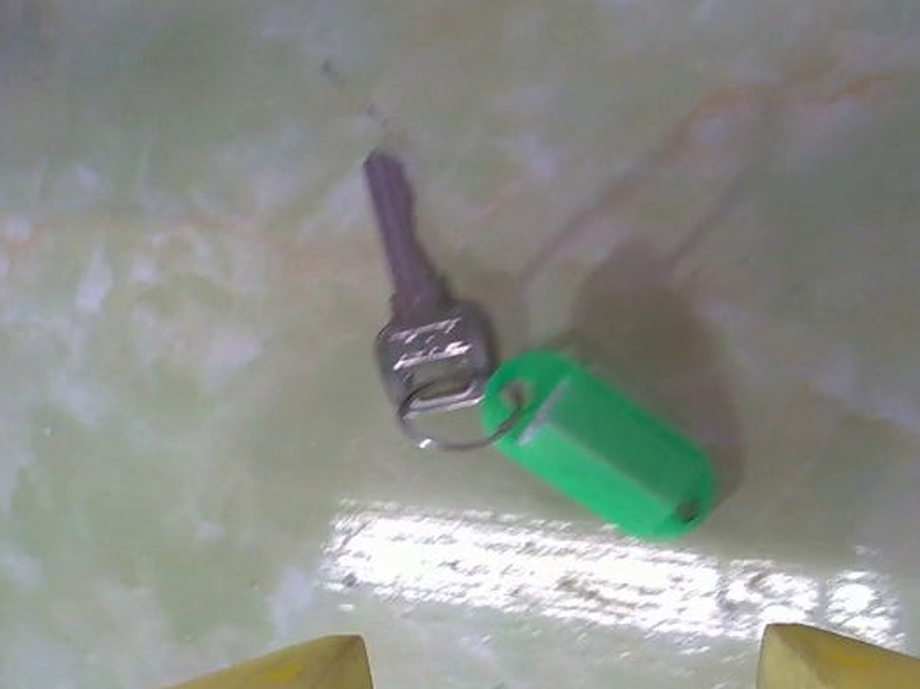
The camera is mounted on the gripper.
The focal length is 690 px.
Input: In a photo editor, should I drag the key located at 434,349 right or left to bring it horizontally closer to the green tag located at 584,437?
A. left
B. right
Output: B. right
Input: Sweeping your eyes across the image from left to right, which do you reach first, the green tag located at 584,437 or the key located at 434,349?
A. the key
B. the green tag
Output: A. the key
